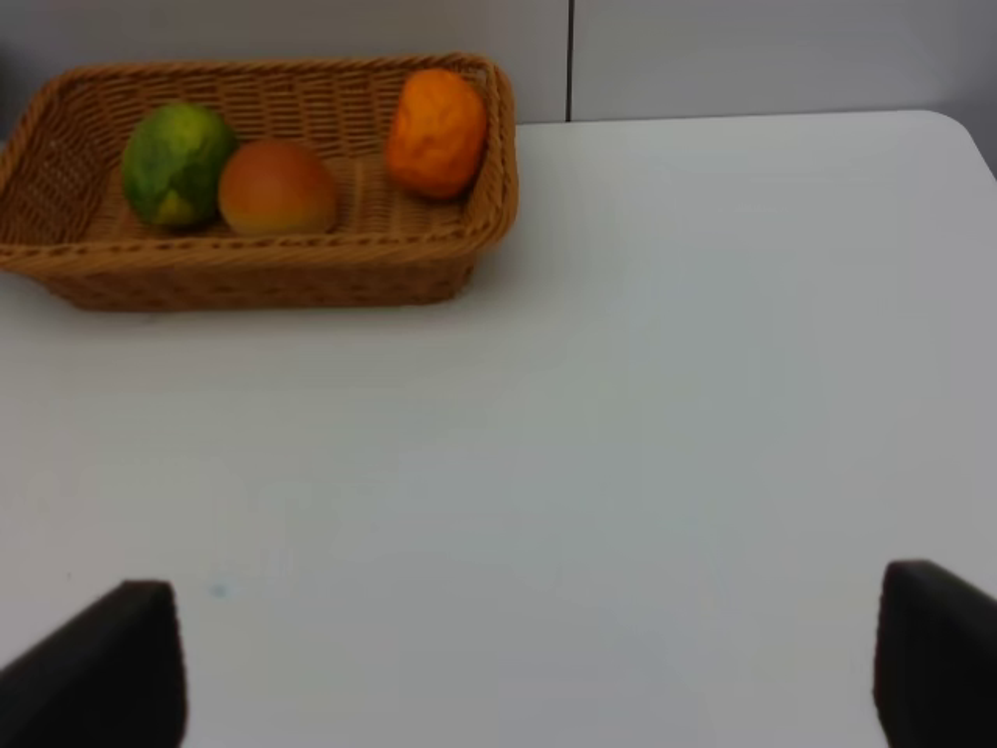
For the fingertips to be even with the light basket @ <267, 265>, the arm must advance 37.5 cm.
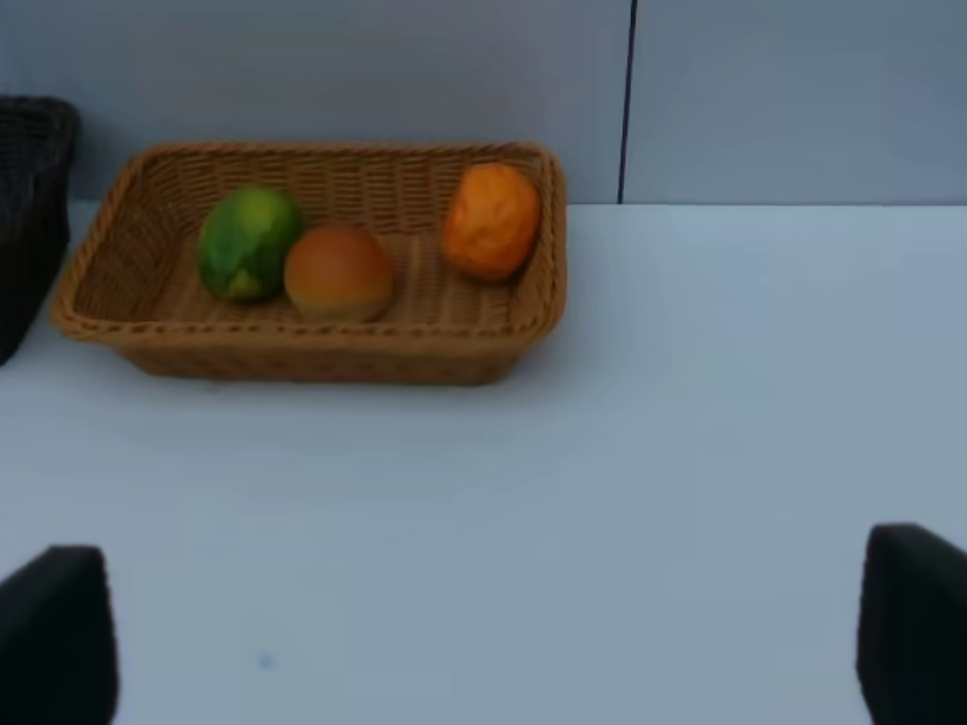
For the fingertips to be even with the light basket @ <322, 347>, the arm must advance 40.6 cm.
